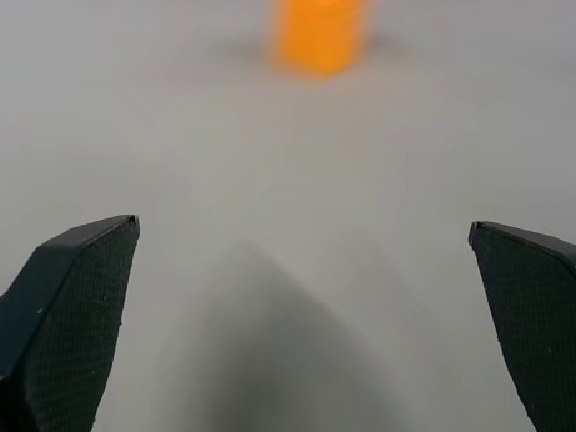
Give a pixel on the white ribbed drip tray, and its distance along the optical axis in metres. I can't find the white ribbed drip tray in this picture.
Give a pixel on a yellow-orange cube, and its distance along the optical axis in metres. (321, 19), 0.217 m
Give me the depth of point (340, 381). Approximately 0.115 m.
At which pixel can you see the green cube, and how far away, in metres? The camera can't see the green cube from here.
